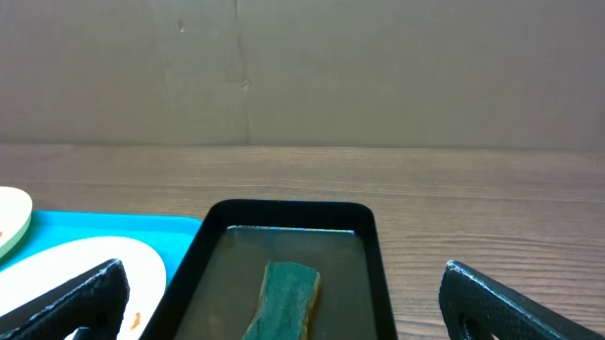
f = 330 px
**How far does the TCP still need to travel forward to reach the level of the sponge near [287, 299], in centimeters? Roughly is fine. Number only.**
13

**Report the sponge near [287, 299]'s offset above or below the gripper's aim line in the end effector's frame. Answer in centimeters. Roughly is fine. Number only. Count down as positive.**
16

